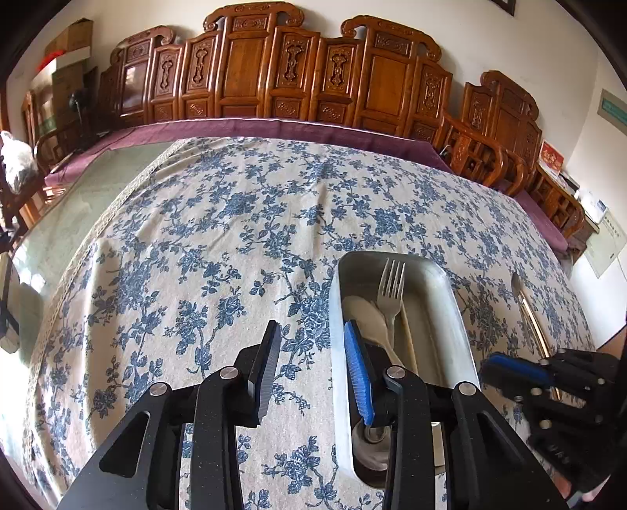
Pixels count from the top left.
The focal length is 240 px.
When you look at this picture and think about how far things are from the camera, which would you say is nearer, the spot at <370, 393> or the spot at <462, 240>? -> the spot at <370, 393>
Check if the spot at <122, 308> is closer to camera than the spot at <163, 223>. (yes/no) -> yes
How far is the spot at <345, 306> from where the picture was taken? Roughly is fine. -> 9 inches
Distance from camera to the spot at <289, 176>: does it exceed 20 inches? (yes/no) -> no
